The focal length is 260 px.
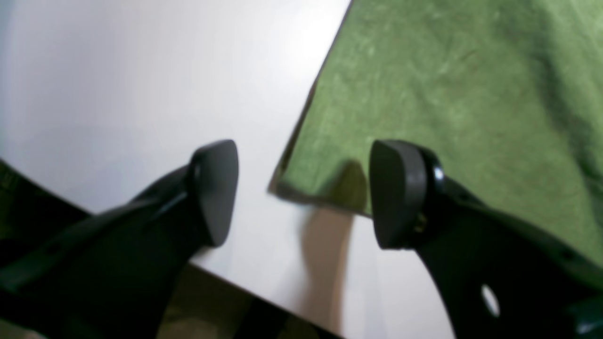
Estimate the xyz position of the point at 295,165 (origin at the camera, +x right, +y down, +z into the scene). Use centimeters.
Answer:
(-0.5, -0.3, 12.5)

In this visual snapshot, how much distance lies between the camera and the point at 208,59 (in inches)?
4.34

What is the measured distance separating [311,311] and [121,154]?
11.6 cm

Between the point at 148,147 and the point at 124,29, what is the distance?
0.158 feet

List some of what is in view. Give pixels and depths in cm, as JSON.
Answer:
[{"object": "table", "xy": [141, 85], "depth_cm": 10.5}, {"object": "shirt", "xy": [423, 94], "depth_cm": 14.7}]

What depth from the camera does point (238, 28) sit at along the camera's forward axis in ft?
0.368

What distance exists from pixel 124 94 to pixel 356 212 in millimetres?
118

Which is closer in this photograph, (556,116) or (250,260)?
(250,260)

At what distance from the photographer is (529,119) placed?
163 mm

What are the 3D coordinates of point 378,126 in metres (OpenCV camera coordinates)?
(0.040, -0.025, 0.141)

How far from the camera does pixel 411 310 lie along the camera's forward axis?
0.476ft

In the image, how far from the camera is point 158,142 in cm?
10.8

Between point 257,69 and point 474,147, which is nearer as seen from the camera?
point 257,69

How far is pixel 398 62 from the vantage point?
0.464ft

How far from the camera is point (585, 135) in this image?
0.166 m

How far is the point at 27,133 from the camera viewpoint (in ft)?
0.317

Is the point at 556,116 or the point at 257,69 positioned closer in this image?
the point at 257,69

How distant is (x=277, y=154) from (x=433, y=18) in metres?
0.119
